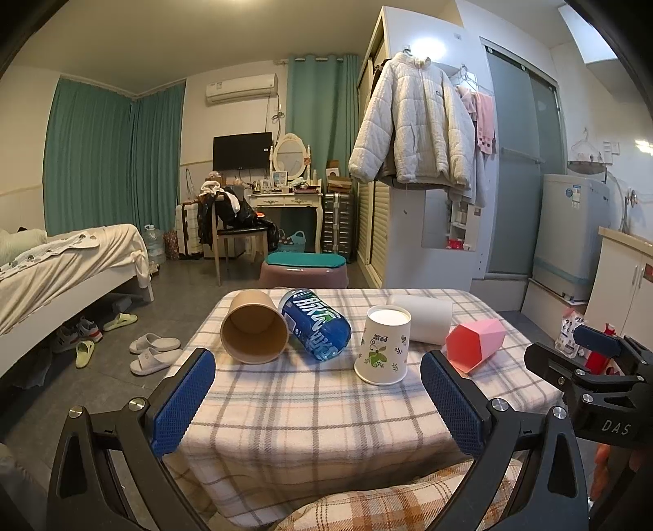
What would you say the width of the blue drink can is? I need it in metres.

0.061

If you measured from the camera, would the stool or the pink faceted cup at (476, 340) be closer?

pink faceted cup

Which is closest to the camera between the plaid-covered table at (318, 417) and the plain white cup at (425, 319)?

plaid-covered table

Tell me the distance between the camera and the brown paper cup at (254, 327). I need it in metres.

0.379

